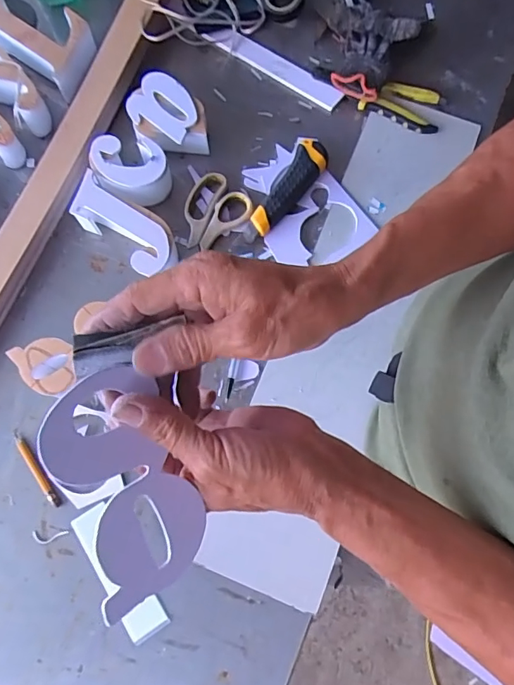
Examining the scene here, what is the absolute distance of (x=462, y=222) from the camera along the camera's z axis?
307mm

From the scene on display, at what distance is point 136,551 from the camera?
10.52 inches

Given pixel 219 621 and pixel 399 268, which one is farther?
pixel 219 621

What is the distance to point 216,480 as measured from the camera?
26.8cm

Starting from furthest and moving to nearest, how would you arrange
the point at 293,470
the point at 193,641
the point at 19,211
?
1. the point at 19,211
2. the point at 193,641
3. the point at 293,470

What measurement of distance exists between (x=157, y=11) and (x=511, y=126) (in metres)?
0.484

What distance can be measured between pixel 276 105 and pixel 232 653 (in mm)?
631

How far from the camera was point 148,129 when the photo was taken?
572mm

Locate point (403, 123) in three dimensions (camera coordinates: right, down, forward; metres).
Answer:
(0.186, -0.278, 0.614)

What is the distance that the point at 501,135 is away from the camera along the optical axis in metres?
0.328

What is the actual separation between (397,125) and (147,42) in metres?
0.328

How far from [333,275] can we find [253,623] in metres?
0.376

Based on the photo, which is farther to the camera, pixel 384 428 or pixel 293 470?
pixel 384 428

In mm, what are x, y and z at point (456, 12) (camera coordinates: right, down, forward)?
(281, -463, 678)

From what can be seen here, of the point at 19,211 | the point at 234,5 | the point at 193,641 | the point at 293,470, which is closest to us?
the point at 293,470

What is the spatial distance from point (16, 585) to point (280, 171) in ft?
1.782

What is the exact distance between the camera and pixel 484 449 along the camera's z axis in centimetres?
30.1

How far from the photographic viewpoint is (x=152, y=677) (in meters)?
0.465

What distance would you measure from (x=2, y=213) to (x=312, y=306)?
1.629 feet

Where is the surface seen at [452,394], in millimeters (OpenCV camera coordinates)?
(137, 37, 340)

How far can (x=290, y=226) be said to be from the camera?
22.62 inches

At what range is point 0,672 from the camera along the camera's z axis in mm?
468

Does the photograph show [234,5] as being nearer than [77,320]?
No
